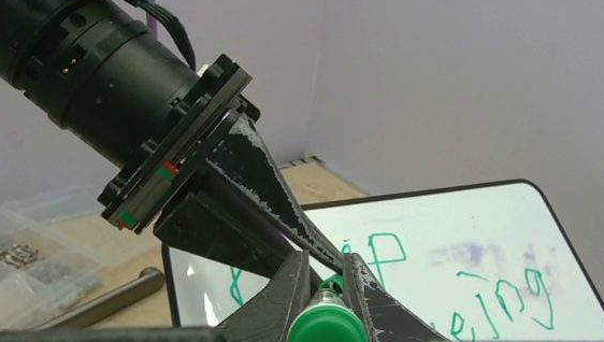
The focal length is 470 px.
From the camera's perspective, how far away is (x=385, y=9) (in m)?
0.764

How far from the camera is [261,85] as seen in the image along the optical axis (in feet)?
2.839

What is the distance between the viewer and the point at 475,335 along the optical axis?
39.8cm

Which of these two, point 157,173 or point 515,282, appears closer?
point 157,173

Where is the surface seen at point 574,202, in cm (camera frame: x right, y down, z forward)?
(35.3, 4.1, 57.8)

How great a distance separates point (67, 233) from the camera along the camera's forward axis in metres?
0.640

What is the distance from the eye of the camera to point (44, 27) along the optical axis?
0.189 metres

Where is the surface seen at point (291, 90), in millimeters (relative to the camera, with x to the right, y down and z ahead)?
(-18, -154, 913)

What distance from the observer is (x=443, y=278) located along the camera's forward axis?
419 millimetres

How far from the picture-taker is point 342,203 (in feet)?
1.423

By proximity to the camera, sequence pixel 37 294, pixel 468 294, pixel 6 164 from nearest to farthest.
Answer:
pixel 468 294, pixel 37 294, pixel 6 164

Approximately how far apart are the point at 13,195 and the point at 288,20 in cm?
51.3

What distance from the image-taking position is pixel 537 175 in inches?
24.02

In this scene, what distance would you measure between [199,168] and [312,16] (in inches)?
29.16

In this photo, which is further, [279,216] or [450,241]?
[450,241]

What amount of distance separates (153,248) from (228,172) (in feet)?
1.615

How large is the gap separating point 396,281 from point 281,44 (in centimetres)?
56.6

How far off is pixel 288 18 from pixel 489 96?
0.384 metres

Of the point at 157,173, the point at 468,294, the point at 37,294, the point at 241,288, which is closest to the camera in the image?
the point at 157,173

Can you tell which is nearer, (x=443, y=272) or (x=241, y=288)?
(x=241, y=288)

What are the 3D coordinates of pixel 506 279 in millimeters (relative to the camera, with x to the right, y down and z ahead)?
(201, 106, 440)

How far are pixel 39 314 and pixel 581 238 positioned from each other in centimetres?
64.0

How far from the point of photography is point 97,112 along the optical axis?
196mm
